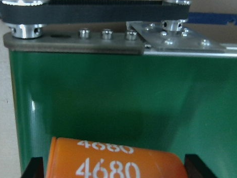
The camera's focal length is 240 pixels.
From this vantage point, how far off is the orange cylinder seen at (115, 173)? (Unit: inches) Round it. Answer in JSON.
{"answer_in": 5}

